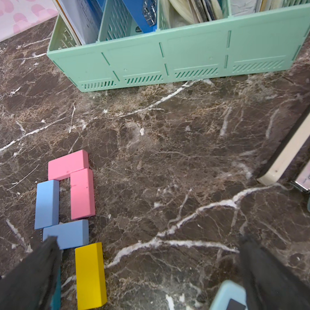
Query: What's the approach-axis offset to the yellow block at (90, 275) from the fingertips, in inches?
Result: 3.0 inches
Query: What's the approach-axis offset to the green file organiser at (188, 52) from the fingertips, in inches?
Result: 8.2 inches
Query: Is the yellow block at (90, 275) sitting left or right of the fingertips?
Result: left
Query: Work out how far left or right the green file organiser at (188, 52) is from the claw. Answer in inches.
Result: 2.0 inches right
